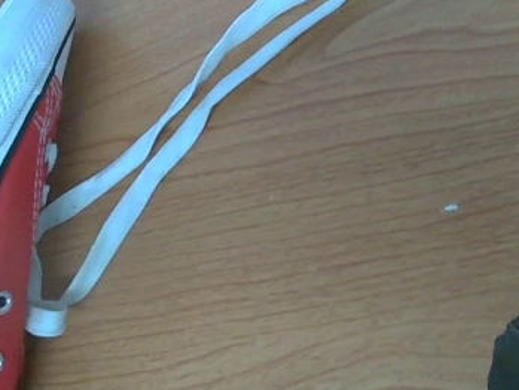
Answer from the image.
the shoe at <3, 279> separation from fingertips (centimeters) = 12.1
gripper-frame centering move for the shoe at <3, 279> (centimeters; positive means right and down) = (-7.0, 5.3)
